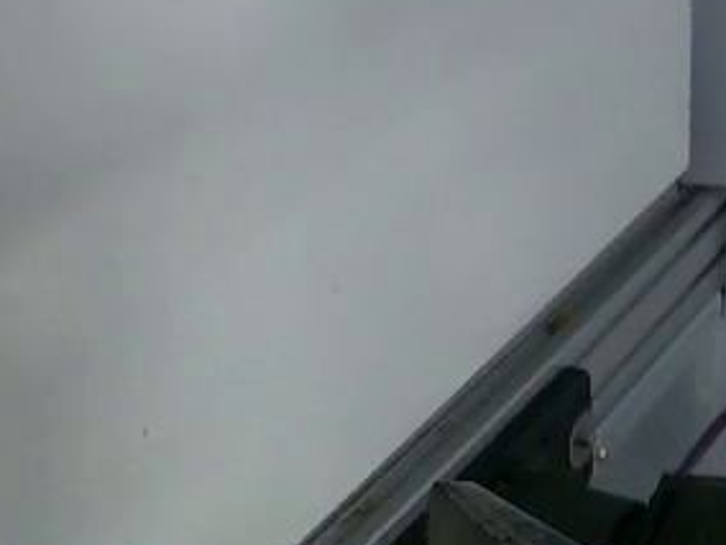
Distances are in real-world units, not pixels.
How far from pixel x=93, y=451 is pixel x=671, y=364? No need to be exact.
Answer:
440 millimeters.
What's the camera depth reading for pixel x=231, y=449? No need to be exact.
Answer:
302 millimeters.
Of pixel x=671, y=364 and pixel x=134, y=277, which lies nearer to the camera?
Answer:
Pixel x=134, y=277.
Which one is closer to the lens, pixel x=93, y=451 or pixel x=532, y=26, in this image?
Answer:
Pixel x=93, y=451.
